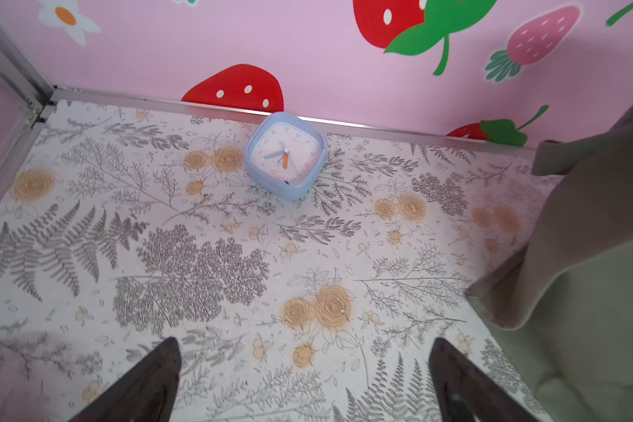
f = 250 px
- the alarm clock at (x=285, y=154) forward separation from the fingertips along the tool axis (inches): 9.6
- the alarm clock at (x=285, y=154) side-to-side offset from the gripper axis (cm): left by 2.8
